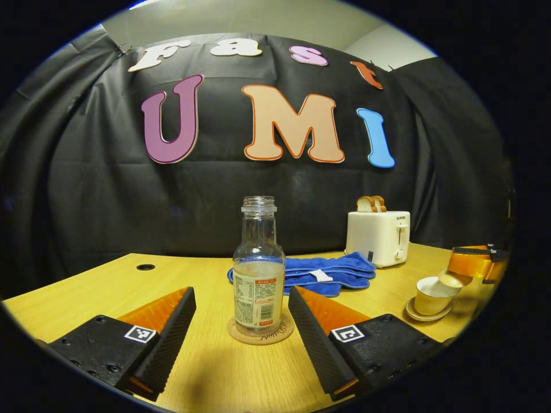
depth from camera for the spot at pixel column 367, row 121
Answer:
63.8 centimeters
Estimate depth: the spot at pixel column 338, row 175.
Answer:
60.7 centimeters
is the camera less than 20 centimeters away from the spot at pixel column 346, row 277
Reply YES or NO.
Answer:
NO
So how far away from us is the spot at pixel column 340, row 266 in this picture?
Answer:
37.7 centimeters
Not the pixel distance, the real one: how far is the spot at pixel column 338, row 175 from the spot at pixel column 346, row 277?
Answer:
40.2 centimeters
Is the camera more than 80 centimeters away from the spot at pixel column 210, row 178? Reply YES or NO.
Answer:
NO
